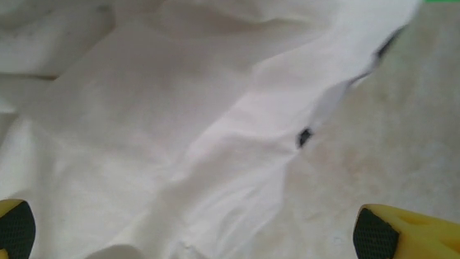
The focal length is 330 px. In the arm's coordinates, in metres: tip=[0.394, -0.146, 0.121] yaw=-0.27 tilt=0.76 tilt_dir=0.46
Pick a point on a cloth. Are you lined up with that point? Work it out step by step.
Cloth: at (149, 147)
Where the gripper would land if lowered straight down: (87, 167)
Offset right in the image ≈ 0.014 m
Offset up in the image ≈ 0.014 m
Image right, in the arm's axes = (cos(yaw), sin(yaw)) = (cos(-0.27), sin(-0.27)) = (0.964, -0.267)
Image up, in the arm's axes = (-sin(yaw), cos(yaw)) = (0.267, 0.964)
Move = offset right · image right + offset up · image up = 0.014 · (0.964, -0.267) + 0.014 · (0.267, 0.964) = (0.017, 0.010) m
New position = tip + move = (0.394, -0.146) + (0.017, 0.010) = (0.411, -0.136) m
Length of the move = √(0.017² + 0.010²) = 0.01972 m
Lined up (within 0.02 m)? 0.01972 < 0.02, so yes
